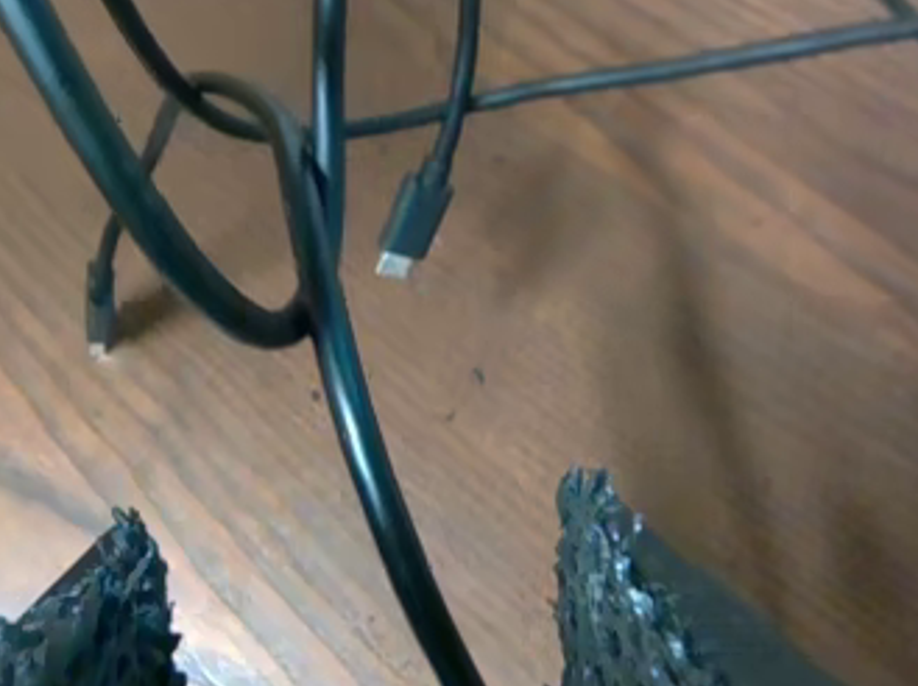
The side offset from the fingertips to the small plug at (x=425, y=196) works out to 0.028 metres right.
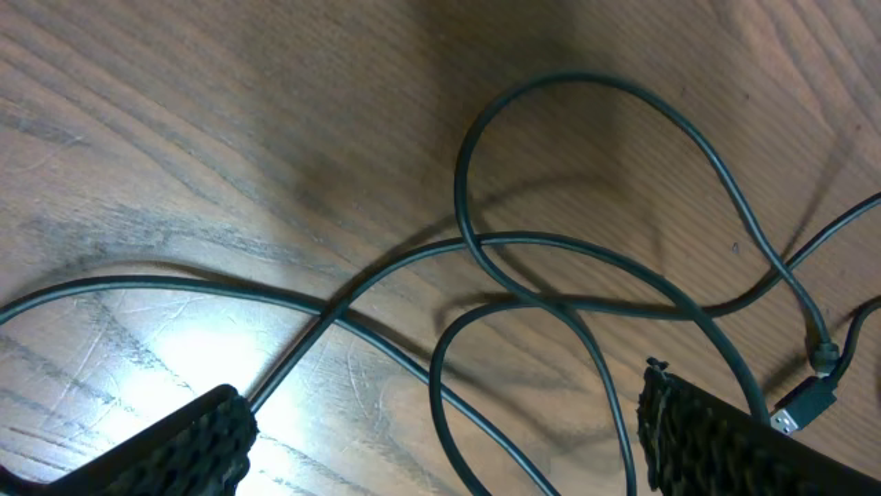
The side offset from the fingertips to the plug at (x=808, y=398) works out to 0.203 metres right.
